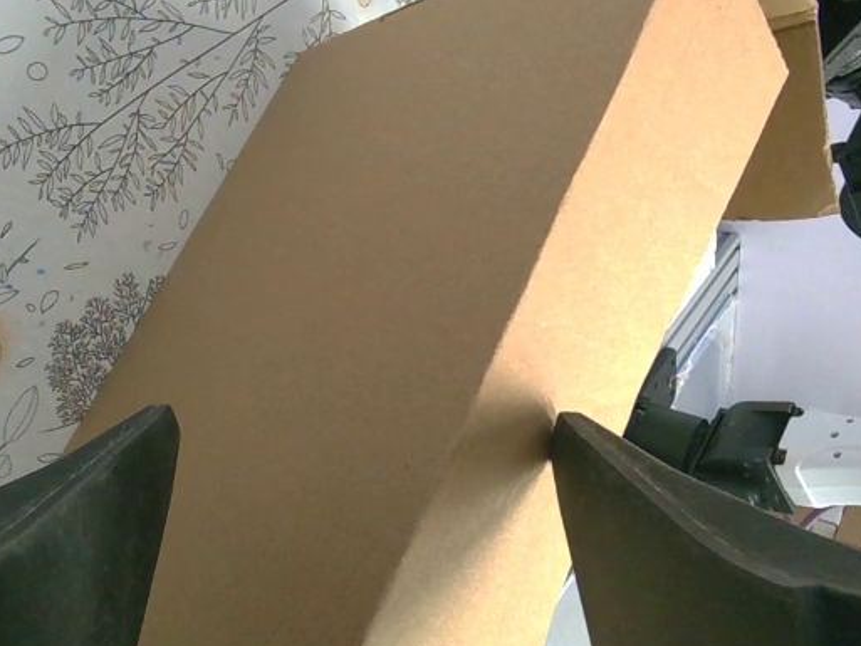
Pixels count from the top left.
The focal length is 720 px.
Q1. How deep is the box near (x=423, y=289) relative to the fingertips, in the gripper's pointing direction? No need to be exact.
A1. 2 centimeters

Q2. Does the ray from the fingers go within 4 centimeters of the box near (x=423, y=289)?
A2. Yes

